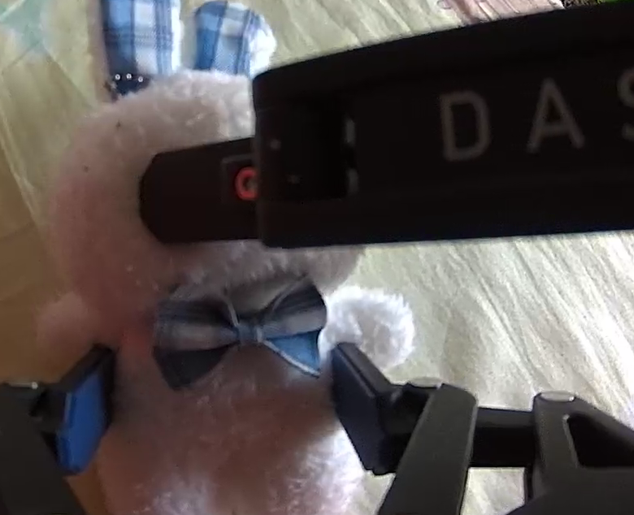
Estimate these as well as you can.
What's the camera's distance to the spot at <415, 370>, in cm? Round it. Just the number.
20
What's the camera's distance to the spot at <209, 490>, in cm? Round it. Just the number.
13
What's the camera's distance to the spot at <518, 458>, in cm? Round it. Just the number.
10
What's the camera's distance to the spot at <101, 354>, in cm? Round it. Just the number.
13
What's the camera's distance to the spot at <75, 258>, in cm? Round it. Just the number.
13
